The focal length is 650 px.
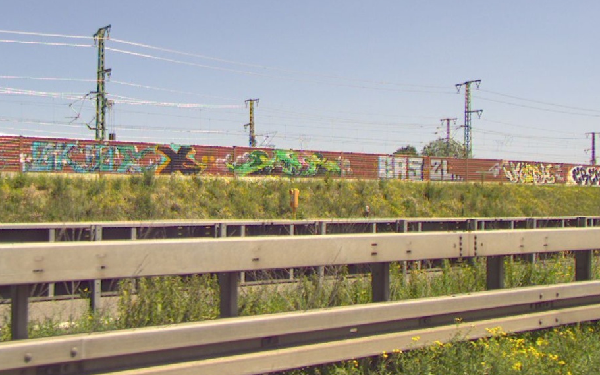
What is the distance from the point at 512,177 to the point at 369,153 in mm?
17512

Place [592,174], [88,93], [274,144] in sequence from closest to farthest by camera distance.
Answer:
[274,144]
[88,93]
[592,174]

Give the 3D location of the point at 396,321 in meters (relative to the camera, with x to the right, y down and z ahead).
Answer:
(0.61, 0.85, 4.47)

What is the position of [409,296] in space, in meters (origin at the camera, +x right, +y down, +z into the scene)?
(0.76, 0.75, 4.87)

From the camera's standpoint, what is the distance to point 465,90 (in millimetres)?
76776

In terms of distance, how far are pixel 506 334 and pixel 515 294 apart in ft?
3.09

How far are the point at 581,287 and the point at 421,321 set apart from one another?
75.3 inches

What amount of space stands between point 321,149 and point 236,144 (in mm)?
7864

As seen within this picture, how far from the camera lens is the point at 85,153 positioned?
3804 cm

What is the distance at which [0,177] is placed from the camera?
3289 centimetres

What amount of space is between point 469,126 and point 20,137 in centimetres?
5391

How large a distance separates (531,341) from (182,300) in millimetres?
2608

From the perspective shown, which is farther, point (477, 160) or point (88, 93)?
point (477, 160)

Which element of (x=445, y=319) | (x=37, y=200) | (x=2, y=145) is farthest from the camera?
(x=2, y=145)

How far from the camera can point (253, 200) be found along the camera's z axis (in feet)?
134

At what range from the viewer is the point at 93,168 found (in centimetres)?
3837

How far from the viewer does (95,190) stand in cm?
3555

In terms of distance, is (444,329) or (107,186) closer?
(444,329)

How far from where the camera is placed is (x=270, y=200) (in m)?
40.9

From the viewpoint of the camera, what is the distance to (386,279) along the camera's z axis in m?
7.36

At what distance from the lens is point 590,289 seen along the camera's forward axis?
6097 millimetres

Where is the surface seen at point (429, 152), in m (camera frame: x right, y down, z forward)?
(10.72, -2.90, 58.29)

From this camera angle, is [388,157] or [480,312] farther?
[388,157]
